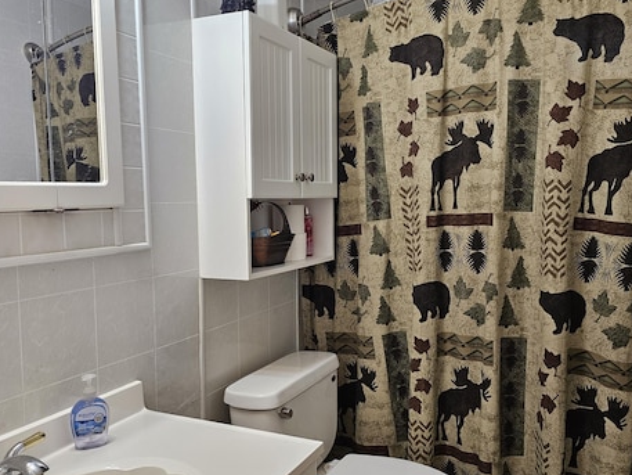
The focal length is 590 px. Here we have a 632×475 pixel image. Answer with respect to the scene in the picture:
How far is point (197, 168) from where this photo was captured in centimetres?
175

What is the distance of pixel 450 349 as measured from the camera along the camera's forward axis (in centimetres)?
208

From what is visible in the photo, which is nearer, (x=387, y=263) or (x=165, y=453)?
(x=165, y=453)

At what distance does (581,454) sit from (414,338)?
657 millimetres

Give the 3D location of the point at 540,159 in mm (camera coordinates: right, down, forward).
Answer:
(714, -246, 1893)

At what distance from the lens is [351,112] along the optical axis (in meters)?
2.20

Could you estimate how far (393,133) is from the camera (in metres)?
2.12

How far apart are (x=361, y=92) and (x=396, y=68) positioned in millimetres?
152

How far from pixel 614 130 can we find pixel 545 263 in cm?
45

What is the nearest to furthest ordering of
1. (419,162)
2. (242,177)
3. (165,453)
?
(165,453)
(242,177)
(419,162)

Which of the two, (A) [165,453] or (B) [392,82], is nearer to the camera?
(A) [165,453]

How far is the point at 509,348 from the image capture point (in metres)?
2.01

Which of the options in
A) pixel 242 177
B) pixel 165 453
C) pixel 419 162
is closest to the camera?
pixel 165 453

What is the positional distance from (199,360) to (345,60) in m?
1.20

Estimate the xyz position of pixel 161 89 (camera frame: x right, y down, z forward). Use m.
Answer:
(-0.42, -0.40, 1.61)

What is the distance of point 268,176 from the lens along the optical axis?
1792 millimetres

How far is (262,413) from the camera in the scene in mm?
1751

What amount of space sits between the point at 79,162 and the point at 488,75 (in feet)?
4.31

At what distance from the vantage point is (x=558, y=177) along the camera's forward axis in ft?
6.05

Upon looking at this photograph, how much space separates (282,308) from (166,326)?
0.66 meters

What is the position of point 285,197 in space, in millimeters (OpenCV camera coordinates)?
(-97, -127, 1888)

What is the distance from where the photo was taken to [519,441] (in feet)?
6.61
